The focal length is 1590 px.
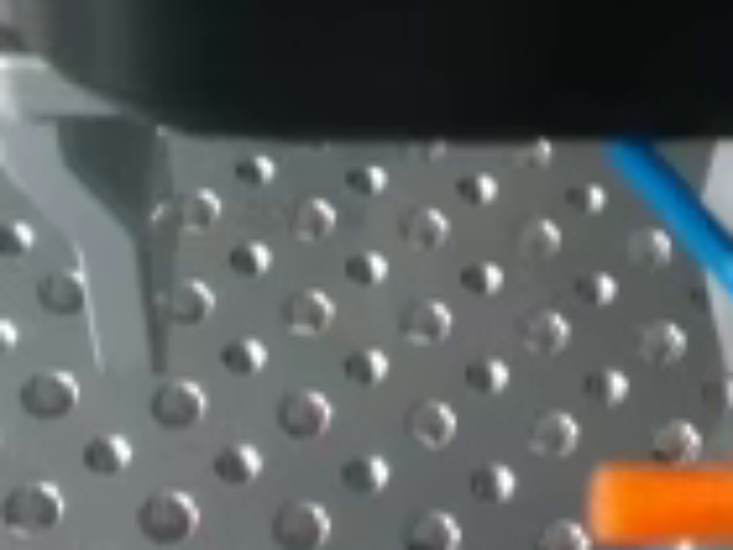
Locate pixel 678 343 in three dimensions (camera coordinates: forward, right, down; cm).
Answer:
(27.1, 5.3, 1.2)

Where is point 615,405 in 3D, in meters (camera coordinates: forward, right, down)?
(0.261, 0.041, 0.021)

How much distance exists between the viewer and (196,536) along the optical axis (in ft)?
0.78

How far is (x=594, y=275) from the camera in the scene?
276 millimetres

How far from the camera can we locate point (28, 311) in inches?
10.11

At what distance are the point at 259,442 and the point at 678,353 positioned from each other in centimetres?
7.4

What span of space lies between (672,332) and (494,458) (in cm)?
4.2

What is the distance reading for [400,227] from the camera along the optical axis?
27.7 centimetres

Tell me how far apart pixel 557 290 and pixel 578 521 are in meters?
0.04

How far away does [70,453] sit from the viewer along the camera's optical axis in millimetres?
243

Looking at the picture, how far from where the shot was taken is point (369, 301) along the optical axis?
267 mm

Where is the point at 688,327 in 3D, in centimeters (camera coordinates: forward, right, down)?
(27.2, 5.5, 0.9)

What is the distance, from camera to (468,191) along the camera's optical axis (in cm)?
28.5

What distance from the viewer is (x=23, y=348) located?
0.828 feet

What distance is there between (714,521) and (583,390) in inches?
7.81

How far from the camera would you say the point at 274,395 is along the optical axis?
25.4 centimetres

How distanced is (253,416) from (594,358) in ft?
0.19
